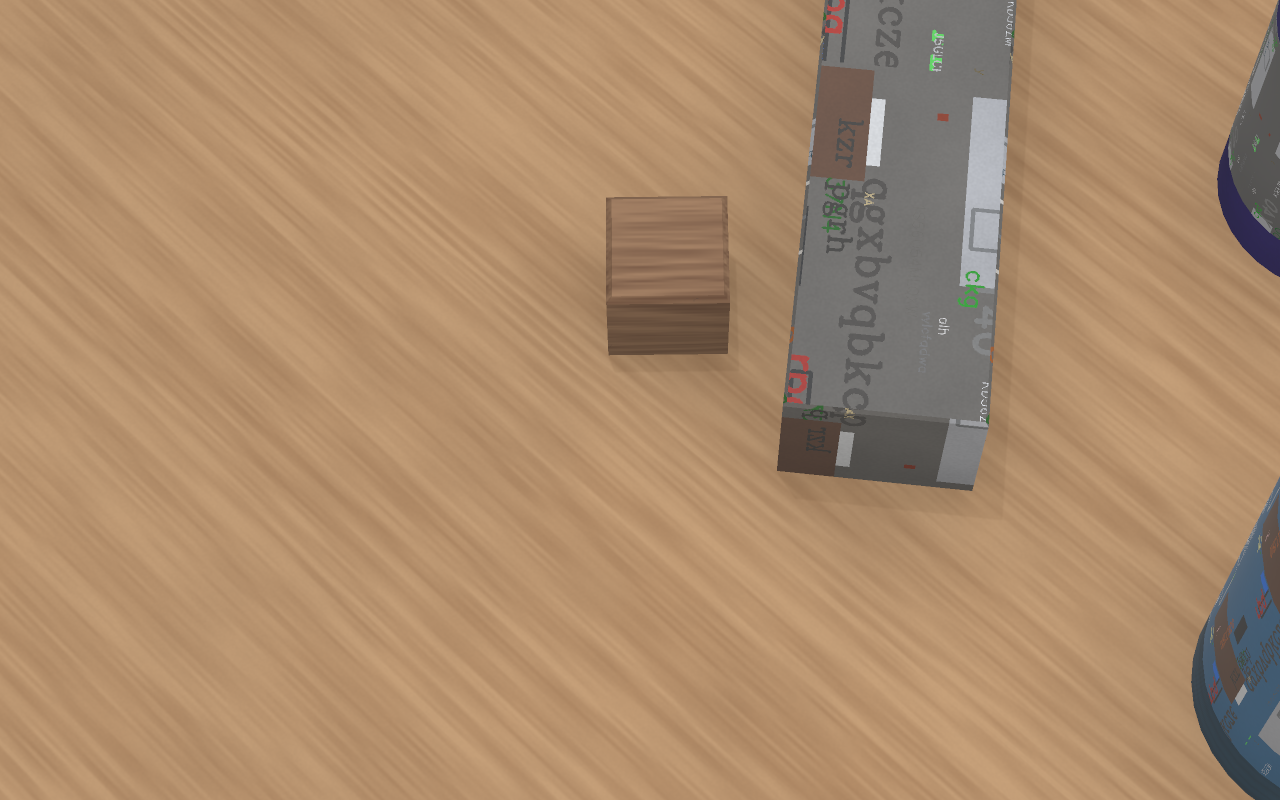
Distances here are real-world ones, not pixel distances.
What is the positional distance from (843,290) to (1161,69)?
12.8 cm

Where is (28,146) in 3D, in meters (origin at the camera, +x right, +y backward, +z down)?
(-0.157, -0.674, -0.065)

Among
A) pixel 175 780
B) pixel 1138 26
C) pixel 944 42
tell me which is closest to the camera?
pixel 175 780

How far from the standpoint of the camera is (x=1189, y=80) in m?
0.680

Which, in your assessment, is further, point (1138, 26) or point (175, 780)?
point (1138, 26)

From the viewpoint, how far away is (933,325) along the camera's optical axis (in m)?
0.607

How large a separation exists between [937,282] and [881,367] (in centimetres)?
2.6

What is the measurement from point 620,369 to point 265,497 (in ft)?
0.301

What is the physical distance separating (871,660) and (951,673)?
1.9 cm

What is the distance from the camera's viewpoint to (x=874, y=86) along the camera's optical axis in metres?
0.636

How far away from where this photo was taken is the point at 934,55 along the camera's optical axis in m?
0.640

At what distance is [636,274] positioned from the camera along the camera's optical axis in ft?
2.044

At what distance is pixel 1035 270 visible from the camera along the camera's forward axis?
0.656m

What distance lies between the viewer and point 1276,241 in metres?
0.644

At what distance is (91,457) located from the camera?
63.5 centimetres

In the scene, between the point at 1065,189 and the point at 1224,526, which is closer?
the point at 1224,526

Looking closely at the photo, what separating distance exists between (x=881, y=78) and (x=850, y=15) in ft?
0.064

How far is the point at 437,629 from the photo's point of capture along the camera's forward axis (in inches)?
24.22

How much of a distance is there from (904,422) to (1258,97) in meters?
0.117

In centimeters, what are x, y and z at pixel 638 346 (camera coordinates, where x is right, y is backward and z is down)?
(0.0, -64.1, -1.3)

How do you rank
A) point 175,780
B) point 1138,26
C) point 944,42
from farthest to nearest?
point 1138,26 → point 944,42 → point 175,780

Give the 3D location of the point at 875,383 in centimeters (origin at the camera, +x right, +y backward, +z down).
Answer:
(5.4, -60.1, -0.4)

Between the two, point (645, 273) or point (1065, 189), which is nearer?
point (645, 273)
